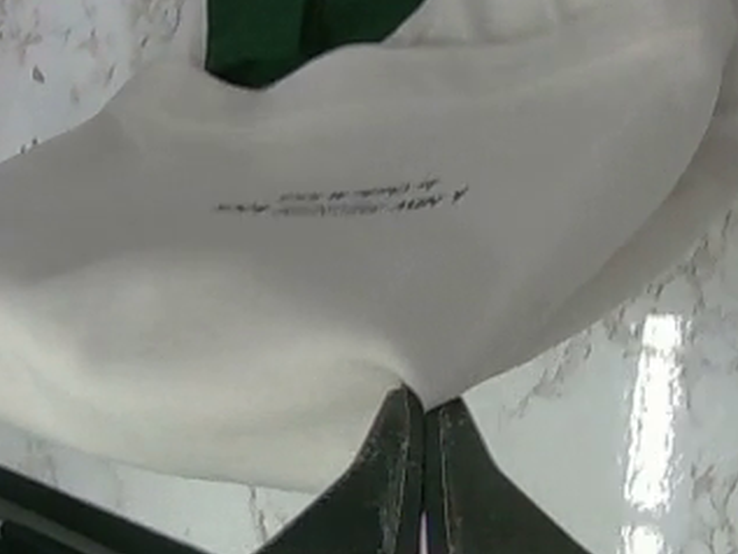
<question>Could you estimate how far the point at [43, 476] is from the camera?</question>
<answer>Approximately 50.8 centimetres</answer>
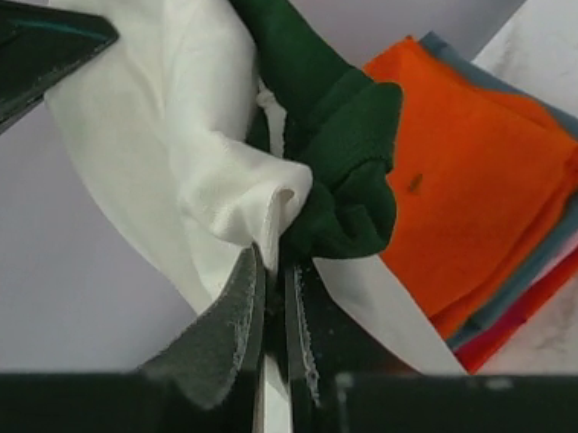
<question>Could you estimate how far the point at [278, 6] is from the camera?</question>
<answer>Approximately 18.8 centimetres</answer>
